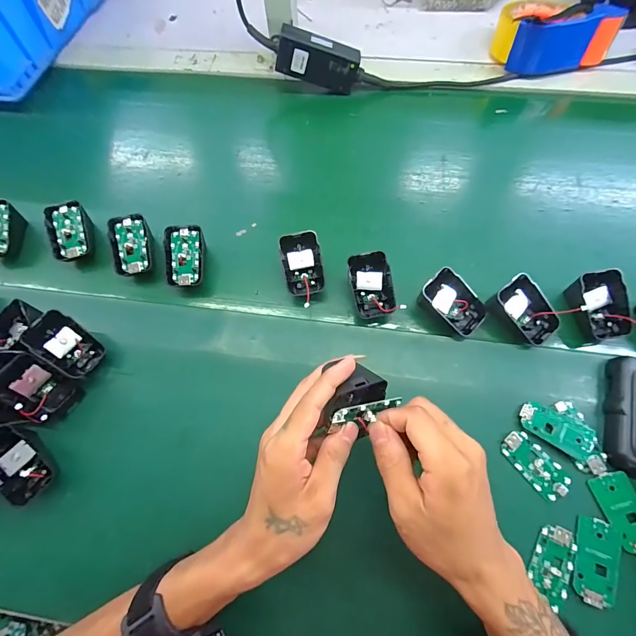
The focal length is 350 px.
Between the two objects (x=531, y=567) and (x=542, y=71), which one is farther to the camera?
(x=542, y=71)

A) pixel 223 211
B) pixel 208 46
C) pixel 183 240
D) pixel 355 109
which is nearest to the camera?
pixel 183 240

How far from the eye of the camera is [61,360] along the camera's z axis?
35.6 cm

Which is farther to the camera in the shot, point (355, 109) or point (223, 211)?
point (355, 109)

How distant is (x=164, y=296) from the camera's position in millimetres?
413

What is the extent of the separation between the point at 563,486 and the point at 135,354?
0.44 metres

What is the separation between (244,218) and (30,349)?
0.882 ft

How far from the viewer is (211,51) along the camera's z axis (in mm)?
587

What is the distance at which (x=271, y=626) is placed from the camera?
1.020ft

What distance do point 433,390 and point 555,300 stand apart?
0.18m

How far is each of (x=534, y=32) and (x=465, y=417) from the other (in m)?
0.55

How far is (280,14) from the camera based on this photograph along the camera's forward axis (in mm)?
486

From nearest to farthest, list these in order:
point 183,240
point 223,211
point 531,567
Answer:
point 531,567
point 183,240
point 223,211

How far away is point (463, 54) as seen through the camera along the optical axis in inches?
22.06

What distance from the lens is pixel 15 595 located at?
299 millimetres

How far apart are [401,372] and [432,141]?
34.4cm

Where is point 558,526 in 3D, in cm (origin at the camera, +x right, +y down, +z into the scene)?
(20.9, 18.1, 30.6)

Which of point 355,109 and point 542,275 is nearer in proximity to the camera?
point 542,275

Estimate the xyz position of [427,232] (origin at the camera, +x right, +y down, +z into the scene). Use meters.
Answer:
(0.137, -0.106, 0.439)

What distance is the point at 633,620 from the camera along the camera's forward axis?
0.28 m

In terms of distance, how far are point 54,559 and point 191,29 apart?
0.79 metres

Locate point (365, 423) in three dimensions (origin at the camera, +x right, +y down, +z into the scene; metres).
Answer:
(0.036, 0.080, 0.268)

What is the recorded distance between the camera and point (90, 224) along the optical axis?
44.2 cm
